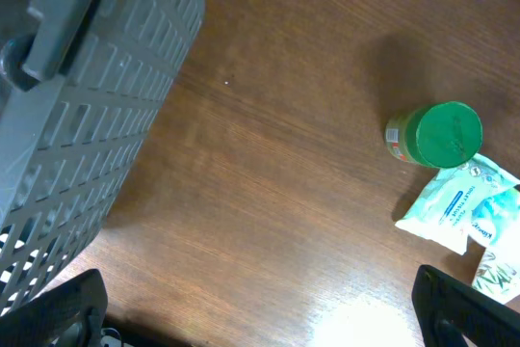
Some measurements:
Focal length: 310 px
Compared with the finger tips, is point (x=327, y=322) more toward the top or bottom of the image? Bottom
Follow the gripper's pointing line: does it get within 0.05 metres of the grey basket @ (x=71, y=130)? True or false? False
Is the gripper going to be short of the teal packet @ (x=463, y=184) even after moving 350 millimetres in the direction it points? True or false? False
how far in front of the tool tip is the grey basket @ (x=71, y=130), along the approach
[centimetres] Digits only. 9.6
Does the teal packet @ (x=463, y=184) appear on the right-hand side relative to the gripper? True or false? True
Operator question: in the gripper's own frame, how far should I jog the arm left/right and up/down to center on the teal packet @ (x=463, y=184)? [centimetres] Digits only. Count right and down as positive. 22.6, 9.2
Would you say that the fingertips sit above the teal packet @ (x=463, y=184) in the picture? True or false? False
